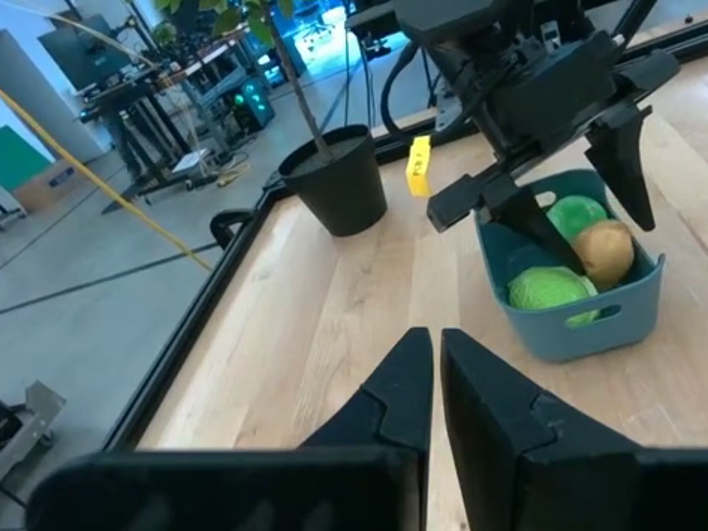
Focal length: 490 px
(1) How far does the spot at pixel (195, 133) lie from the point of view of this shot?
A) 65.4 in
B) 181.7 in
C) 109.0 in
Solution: B)
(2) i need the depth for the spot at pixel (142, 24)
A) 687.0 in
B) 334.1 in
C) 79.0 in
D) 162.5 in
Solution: D)
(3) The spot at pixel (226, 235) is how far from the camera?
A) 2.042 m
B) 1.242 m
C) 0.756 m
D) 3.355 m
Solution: C)
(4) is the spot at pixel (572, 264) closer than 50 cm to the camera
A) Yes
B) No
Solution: A)
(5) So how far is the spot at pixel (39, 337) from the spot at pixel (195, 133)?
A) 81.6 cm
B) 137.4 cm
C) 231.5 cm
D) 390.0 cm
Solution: C)
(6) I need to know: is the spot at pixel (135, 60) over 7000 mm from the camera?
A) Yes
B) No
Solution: B)
